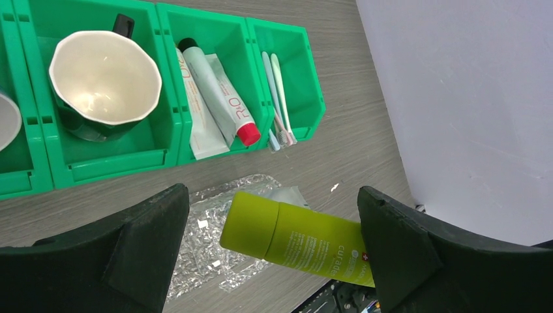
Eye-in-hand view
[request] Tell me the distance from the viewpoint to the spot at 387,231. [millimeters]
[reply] about 109 millimeters
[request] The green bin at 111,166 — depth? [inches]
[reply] about 11.5 inches
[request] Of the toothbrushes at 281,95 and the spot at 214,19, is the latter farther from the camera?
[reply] nope
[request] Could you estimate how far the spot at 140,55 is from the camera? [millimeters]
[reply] about 256 millimeters
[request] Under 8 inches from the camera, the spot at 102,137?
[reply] nope
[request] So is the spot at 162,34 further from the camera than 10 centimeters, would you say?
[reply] yep
